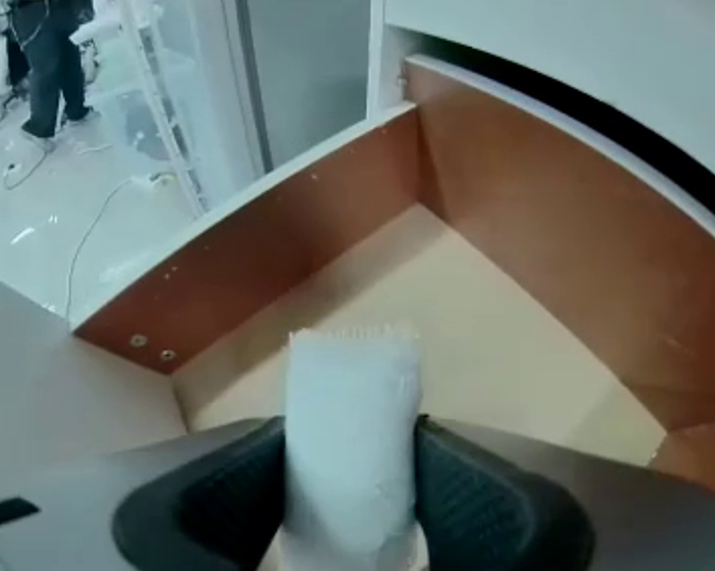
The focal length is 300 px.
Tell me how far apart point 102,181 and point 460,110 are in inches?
65.57

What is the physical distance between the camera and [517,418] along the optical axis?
0.587 feet

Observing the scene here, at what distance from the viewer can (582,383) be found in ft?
0.590

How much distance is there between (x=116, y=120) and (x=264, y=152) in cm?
73.1

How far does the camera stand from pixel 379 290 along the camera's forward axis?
23.1cm

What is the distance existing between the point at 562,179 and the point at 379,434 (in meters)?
0.145

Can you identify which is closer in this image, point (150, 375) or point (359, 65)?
point (150, 375)

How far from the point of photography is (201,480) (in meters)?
0.062

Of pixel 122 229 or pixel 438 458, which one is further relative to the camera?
pixel 122 229

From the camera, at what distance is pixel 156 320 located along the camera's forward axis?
0.183 meters

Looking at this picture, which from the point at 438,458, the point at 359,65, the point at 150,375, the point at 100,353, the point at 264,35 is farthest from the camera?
the point at 359,65

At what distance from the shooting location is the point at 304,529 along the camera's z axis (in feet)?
0.303

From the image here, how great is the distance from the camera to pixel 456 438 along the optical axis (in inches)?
3.46

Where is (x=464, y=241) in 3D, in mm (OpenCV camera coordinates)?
(88, -35, 242)

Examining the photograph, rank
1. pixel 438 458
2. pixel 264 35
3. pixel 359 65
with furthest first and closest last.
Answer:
pixel 359 65 > pixel 264 35 > pixel 438 458

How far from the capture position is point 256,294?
0.727 ft

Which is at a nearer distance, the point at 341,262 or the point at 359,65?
the point at 341,262

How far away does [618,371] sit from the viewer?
6.72 inches

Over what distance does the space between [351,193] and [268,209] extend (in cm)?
6.1

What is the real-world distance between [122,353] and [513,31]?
0.961 feet

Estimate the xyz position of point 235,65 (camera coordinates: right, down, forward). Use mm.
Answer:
(-129, -235, 269)

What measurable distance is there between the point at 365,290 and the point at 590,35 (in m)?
0.199

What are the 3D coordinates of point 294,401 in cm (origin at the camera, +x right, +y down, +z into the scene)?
(-2.1, 4.0, 10.1)
